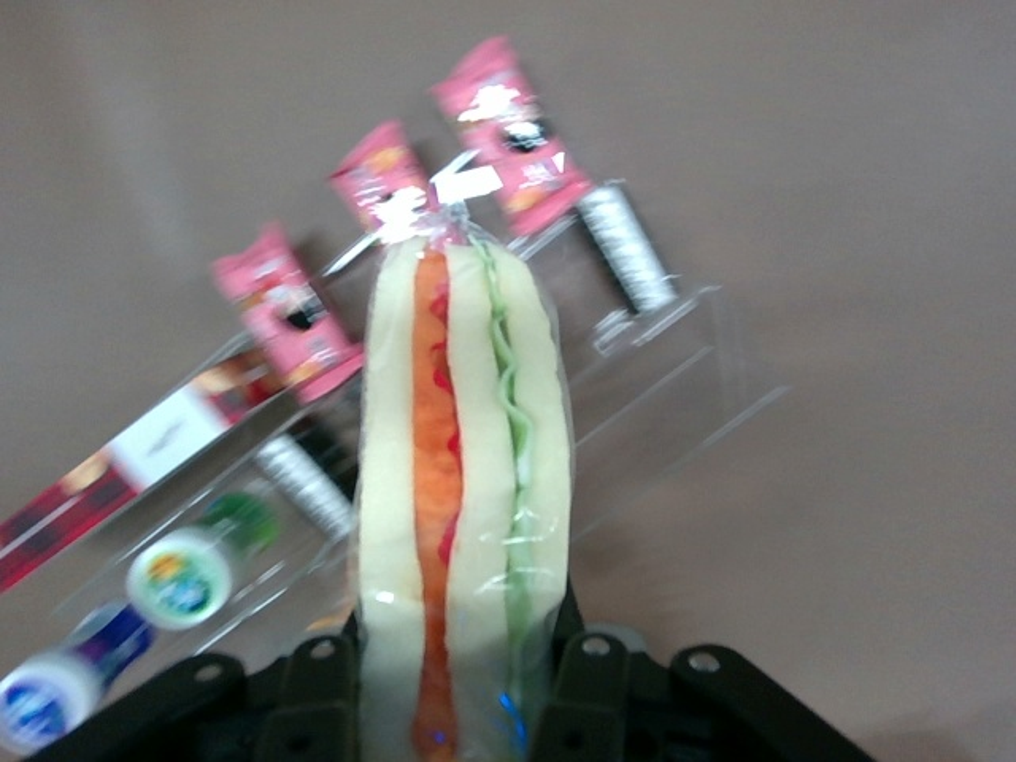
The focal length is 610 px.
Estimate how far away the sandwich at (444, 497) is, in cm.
14.7
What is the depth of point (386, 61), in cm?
46.0
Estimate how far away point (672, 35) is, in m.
0.45
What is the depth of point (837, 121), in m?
0.46
